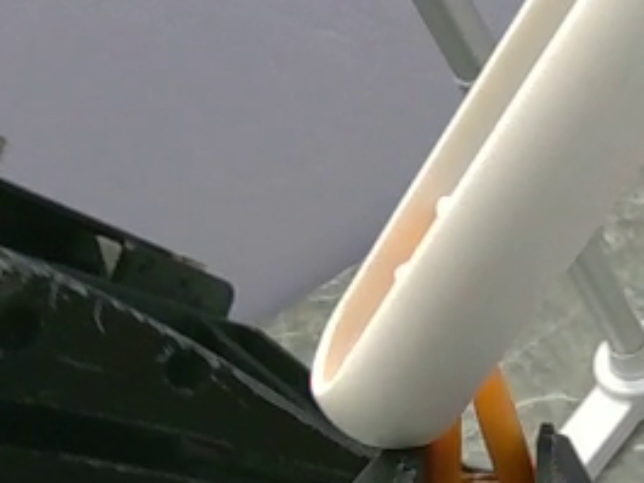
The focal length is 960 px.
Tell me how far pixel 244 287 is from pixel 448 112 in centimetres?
22.2

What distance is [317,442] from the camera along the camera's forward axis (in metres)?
0.19

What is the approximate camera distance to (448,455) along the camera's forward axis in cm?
13.4

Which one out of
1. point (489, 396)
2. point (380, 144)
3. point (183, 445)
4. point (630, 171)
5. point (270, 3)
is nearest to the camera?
point (630, 171)

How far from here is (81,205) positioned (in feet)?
2.48

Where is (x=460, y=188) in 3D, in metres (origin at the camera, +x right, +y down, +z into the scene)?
(0.017, -0.007, 0.118)

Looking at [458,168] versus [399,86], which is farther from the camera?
[399,86]

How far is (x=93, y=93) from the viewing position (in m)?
0.72

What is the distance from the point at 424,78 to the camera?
0.76 meters

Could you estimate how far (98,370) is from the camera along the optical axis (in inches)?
6.67

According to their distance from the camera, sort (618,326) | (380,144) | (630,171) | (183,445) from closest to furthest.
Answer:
(630,171)
(183,445)
(618,326)
(380,144)

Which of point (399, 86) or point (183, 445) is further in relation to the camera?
point (399, 86)

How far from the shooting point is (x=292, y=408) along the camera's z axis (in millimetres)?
195

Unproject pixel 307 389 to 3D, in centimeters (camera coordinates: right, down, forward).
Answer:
(-0.3, 3.6, 23.3)

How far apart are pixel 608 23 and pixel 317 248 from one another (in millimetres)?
716

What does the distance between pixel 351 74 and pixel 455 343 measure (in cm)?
64.3

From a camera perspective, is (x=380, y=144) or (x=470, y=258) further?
(x=380, y=144)

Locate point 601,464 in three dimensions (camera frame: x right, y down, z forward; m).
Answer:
(0.164, 0.132, 0.541)

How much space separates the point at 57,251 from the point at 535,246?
12.1 centimetres

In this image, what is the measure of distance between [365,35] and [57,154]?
236 millimetres

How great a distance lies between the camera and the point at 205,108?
0.74 m

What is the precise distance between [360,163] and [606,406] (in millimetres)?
319

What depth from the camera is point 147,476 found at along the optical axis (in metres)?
0.18
